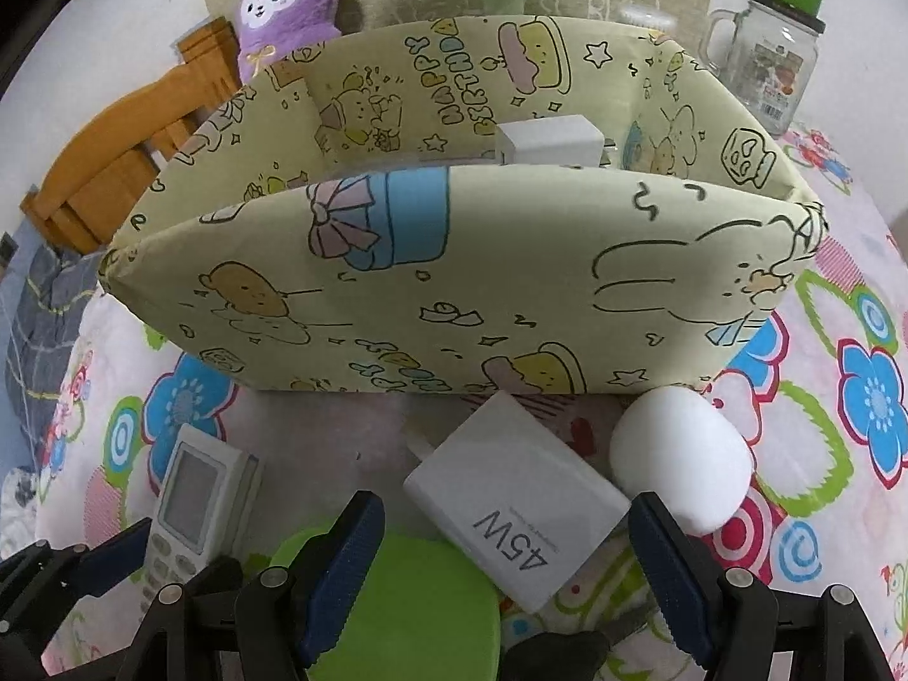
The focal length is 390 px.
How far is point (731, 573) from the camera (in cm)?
6.9
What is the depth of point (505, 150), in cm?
15.5
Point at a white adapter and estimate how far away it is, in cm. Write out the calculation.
Pixel: (502, 486)
Opposite edges: (447, 438), (584, 562)
Span in the image = sqrt((584 - 447)^2 + (562 - 438)^2) = 185 px
Real span: about 5.5 cm
Distance = focal length * real span / span in the image = 390 * 5.5 / 185 = 11.6 cm
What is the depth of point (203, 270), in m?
0.067
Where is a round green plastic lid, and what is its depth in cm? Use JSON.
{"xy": [418, 652], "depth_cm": 10.9}
